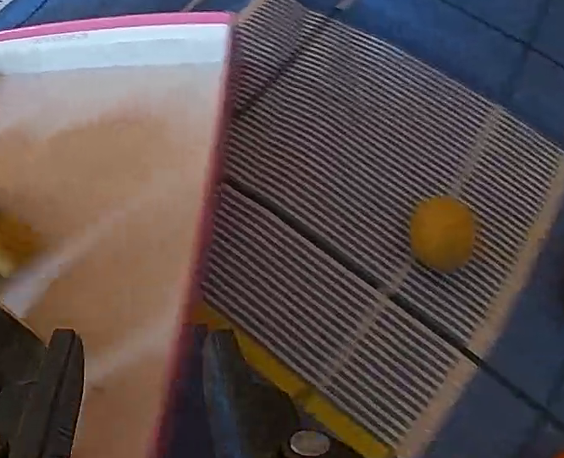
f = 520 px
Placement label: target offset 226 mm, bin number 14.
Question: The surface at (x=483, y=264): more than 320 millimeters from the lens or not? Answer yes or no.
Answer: no

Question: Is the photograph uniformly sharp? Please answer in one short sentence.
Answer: No, the image is somewhat blurry and lacks fine detail.

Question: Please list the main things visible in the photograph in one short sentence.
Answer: The view contains a round orange-yellow object, a striped cloth, a pale surface with a pink edge, a blue tiled surface and dark gripper fingers.

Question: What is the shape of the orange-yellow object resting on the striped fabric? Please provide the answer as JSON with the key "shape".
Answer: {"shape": "round"}

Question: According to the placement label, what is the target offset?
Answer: 226 mm

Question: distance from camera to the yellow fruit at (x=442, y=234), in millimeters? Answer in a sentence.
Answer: In camera coordinates, the yellow fruit at (x=442, y=234) has a depth of 178 millimeters.

